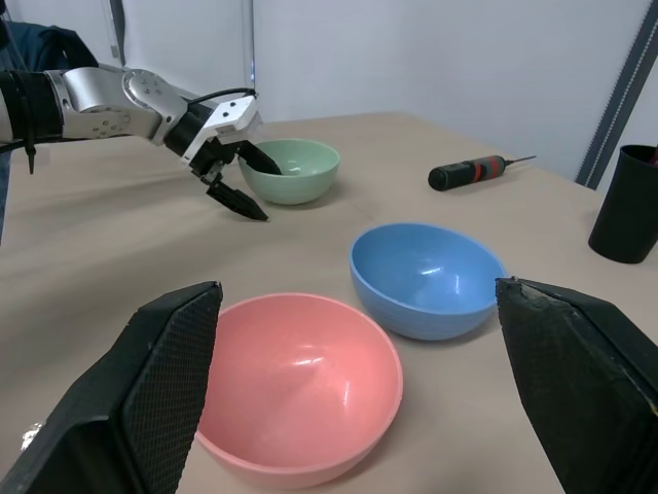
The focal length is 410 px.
**Question:** distance from camera to the point at (25,100)?
a) 9.2 inches b) 13.5 inches
**Answer:** b) 13.5 inches

**Question:** distance from camera to the point at (49,85)?
a) 30.8 inches b) 14.2 inches
**Answer:** b) 14.2 inches

**Question:** distance from camera to the point at (425,343)?
a) 13.1 inches b) 8.9 inches
**Answer:** a) 13.1 inches

